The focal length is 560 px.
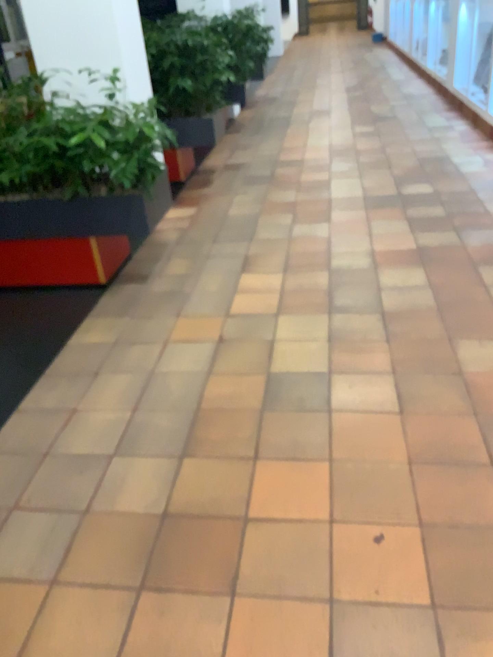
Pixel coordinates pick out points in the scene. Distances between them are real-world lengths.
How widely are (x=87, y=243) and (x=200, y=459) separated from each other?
1.58m

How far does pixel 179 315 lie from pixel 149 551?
1399 millimetres

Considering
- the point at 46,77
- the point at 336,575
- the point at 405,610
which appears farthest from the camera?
the point at 46,77

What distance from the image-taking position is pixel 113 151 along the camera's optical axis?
2.76 metres

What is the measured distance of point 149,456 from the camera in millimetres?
1940

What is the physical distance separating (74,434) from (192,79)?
3.36 meters

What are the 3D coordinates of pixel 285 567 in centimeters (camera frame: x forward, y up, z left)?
(151, -67, -11)

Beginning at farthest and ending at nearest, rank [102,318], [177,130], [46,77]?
[177,130]
[46,77]
[102,318]

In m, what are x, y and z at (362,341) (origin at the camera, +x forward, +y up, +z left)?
(2.44, -0.09, -0.51)

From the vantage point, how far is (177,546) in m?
1.60

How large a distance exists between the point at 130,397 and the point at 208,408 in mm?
335

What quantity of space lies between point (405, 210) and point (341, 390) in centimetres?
209

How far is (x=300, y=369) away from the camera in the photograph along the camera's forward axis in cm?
230

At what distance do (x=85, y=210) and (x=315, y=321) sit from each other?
1.33 metres

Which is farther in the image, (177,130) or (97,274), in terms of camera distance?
(177,130)

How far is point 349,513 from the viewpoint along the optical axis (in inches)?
64.7

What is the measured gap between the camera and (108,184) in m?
2.76

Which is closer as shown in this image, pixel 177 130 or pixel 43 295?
pixel 43 295

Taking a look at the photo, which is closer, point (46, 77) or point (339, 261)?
point (339, 261)

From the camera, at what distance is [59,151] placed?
2678 millimetres

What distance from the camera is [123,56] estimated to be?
3492 millimetres

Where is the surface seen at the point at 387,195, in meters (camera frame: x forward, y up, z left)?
(4.13, 0.94, -1.06)

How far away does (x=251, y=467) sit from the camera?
1.84 metres
